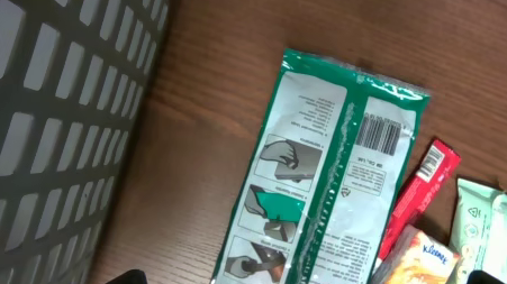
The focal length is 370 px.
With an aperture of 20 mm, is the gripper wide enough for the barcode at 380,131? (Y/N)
N
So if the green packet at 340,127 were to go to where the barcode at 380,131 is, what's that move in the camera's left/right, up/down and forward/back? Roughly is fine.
right by 37 mm, down by 4 mm, forward by 2 mm
